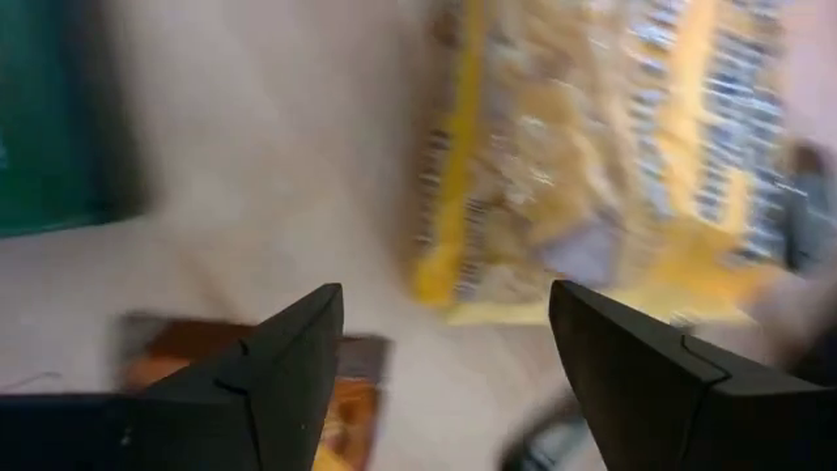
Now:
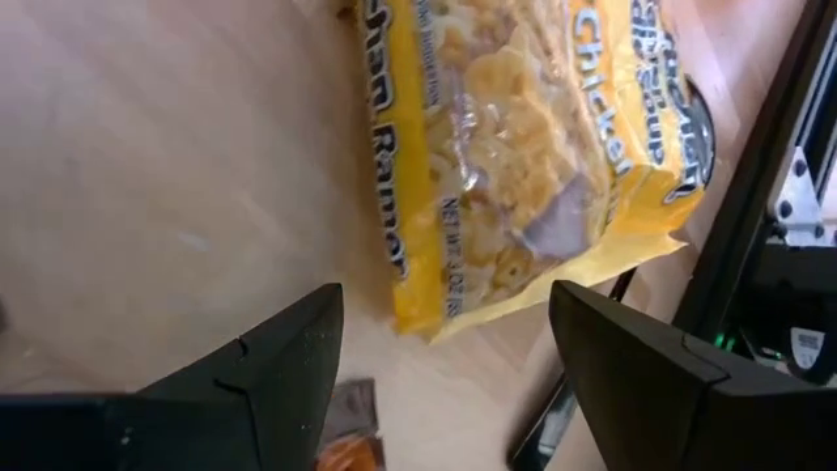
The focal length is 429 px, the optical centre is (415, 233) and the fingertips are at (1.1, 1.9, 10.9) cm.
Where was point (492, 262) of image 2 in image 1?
[506, 264]
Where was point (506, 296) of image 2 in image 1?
[520, 300]
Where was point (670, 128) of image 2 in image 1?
[740, 190]
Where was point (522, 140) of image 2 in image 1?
[554, 165]
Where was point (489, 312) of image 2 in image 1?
[504, 312]
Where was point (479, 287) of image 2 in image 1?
[490, 282]
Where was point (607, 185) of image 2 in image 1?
[643, 227]
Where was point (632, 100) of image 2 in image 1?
[691, 150]
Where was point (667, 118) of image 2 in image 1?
[741, 179]
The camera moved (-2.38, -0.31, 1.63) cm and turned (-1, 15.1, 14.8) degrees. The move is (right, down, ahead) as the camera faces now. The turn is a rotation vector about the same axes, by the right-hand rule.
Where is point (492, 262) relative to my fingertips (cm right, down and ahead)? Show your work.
Same point in image 1: (506, 264)
Lens distortion: small
Corrected for the turn = (506, 264) rotated by (1, -15.1, -14.8) degrees = (397, 247)
Parallax in x = 397 - 492 = -95 px
Pixels from centre = 397 - 415 = -18 px
Depth = (focal length * move right - pixels from centre * move ahead) / parallax = (429 * (-2.38) - (-18) * 1.63) / (-95) = (-1021.02 - (-29.34)) / (-95) = -991.68 / (-95) = 10.4 cm
Right of the camera = (x - centre x) * depth / focal length = (492 - 415) * 10.4 / 429 = 1.9 cm
Down from the camera = (y - centre y) * depth / focal length = (262 - 233) * 10.4 / 429 = 0.7 cm
Offset = (right, down, depth) - fingertips = (1.9, 0.7, 10.4) - (1.1, 1.9, 10.9) = (0.8, -1.2, -0.5) cm
Between the fingers? maybe
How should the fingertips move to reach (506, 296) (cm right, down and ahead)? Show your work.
Same point in image 1: (520, 300)
Lens distortion: small
Corrected for the turn = (520, 300) rotated by (1, -15.1, -14.8) degrees = (418, 277)
Parallax in x = 418 - 506 = -88 px
Pixels from centre = 418 - 415 = 3 px
Depth = (focal length * move right - pixels from centre * move ahead) / parallax = (429 * (-2.38) - 3 * 1.63) / (-88) = (-1021.02 - 4.89) / (-88) = -1025.91 / (-88) = 11.7 cm
Right of the camera = (x - centre x) * depth / focal length = (506 - 415) * 11.7 / 429 = 2.5 cm
Down from the camera = (y - centre y) * depth / focal length = (296 - 233) * 11.7 / 429 = 1.7 cm
Offset = (right, down, depth) - fingertips = (2.5, 1.7, 11.7) - (1.1, 1.9, 10.9) = (1.4, -0.2, 0.8) cm
Between the fingers? maybe
